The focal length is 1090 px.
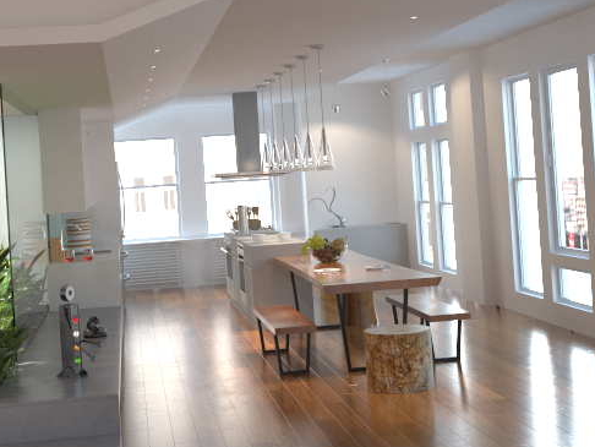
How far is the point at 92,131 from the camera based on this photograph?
12704 mm

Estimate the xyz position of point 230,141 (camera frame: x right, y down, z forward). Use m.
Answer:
(-0.97, -1.19, 15.70)

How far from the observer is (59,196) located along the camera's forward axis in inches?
402

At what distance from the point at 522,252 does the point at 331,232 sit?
170 inches

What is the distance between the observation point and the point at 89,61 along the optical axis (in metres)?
6.37

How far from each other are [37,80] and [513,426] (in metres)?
3.79

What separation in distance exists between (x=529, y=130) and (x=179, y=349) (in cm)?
396

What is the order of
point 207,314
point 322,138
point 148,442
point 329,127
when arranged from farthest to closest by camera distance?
1. point 329,127
2. point 207,314
3. point 322,138
4. point 148,442

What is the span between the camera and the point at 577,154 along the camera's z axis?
9.41m

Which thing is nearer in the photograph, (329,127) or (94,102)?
(94,102)

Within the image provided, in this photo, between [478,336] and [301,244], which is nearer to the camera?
[478,336]

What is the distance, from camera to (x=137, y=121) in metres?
15.0

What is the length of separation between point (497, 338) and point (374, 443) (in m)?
3.55

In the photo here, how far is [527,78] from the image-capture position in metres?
10.5

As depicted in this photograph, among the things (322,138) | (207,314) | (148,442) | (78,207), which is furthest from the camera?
(207,314)

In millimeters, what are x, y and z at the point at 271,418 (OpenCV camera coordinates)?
(-168, 1221, 6930)

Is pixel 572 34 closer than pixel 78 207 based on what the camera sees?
Yes

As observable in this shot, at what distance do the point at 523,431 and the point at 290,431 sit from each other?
53.1 inches

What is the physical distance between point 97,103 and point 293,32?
2779 mm

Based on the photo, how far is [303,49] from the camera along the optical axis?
8754 millimetres

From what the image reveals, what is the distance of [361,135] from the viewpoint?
1530 centimetres

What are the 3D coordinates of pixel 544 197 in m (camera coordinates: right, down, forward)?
(2.26, -0.24, 10.03)

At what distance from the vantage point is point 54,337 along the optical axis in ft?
27.8
